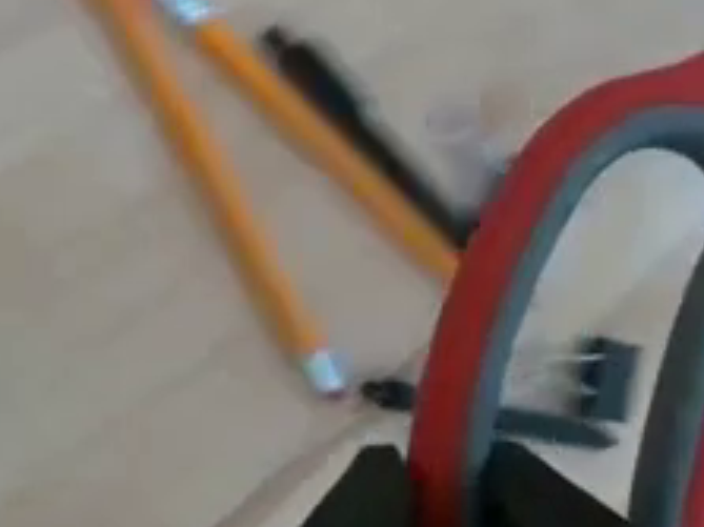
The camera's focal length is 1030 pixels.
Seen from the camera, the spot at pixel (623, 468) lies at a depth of 43.0 centimeters.
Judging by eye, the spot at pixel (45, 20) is 25.1 centimeters from the camera.
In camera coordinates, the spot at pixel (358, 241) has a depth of 32.3 centimeters.
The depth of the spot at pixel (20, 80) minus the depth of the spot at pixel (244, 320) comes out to -4.8 centimeters.
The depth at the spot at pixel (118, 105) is 26.6 centimeters.
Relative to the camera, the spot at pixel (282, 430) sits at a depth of 30.6 centimeters.
